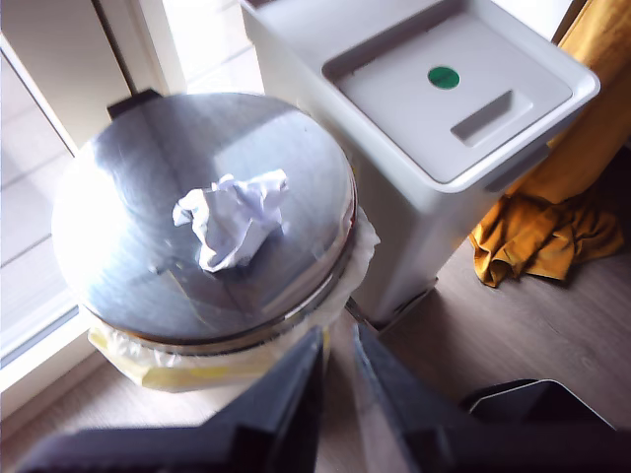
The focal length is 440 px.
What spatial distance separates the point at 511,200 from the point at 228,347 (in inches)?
40.65

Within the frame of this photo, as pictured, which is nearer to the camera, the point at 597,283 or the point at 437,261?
the point at 437,261

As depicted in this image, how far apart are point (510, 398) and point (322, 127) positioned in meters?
0.728

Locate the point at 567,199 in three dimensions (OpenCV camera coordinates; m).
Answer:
(0.650, -0.125, 1.211)

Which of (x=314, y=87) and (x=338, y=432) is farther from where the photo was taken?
(x=338, y=432)

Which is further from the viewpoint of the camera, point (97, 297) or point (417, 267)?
point (417, 267)

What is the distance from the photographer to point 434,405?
0.086 m

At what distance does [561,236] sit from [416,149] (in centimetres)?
86.7

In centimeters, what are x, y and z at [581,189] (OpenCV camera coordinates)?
(64.5, -14.2, 113.8)

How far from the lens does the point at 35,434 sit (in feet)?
3.134

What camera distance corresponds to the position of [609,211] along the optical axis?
122.9 cm

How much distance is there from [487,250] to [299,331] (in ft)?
2.746

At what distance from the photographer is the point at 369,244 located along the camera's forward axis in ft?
1.487

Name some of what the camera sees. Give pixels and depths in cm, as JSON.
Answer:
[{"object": "recycling bin", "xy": [394, 228], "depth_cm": 54.7}]

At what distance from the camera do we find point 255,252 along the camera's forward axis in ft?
1.342

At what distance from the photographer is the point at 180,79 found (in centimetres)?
69.0

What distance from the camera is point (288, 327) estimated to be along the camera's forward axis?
1.308 feet

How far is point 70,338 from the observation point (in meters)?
0.943
